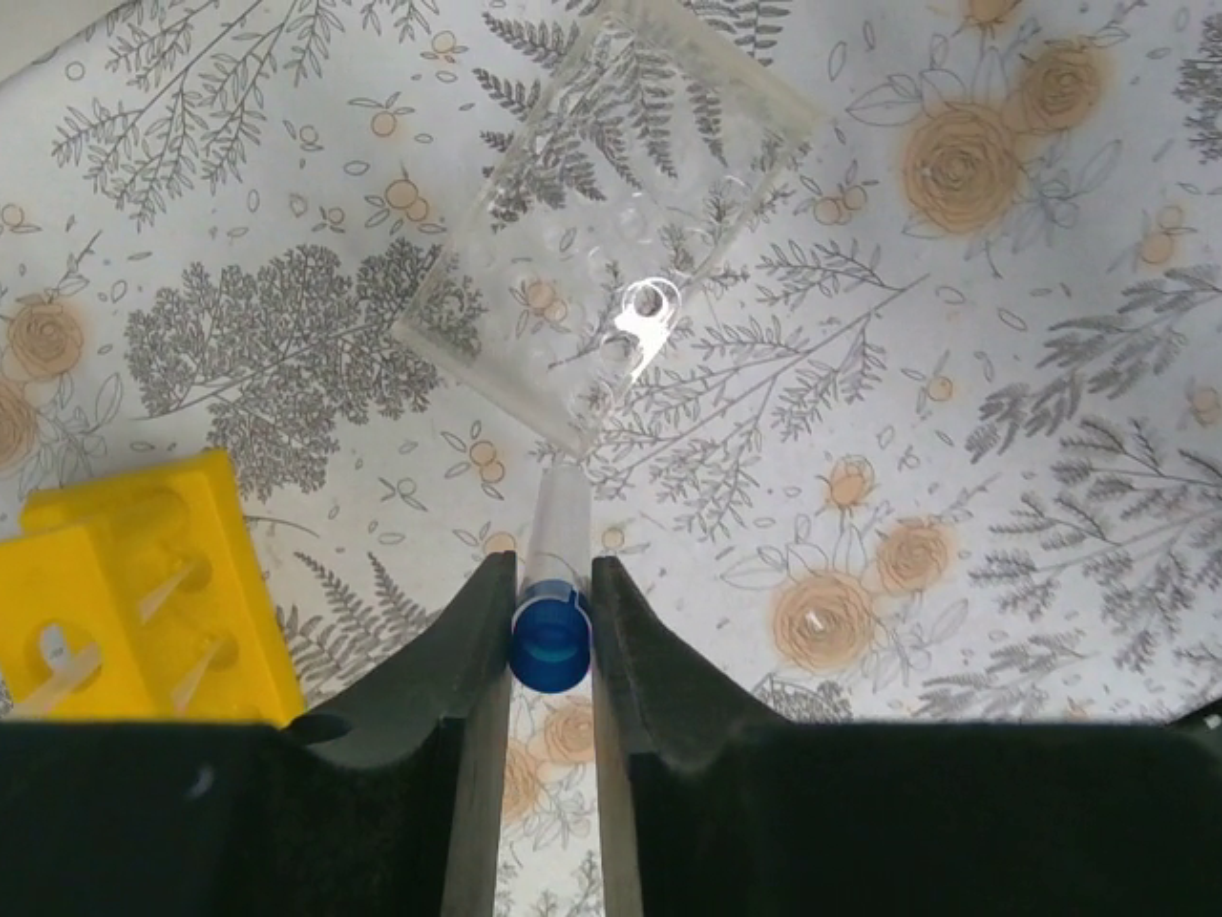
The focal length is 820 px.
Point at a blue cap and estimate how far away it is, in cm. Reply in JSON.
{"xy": [552, 640], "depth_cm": 12.8}
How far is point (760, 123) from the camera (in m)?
0.283
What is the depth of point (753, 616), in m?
0.318
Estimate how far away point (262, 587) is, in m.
0.312
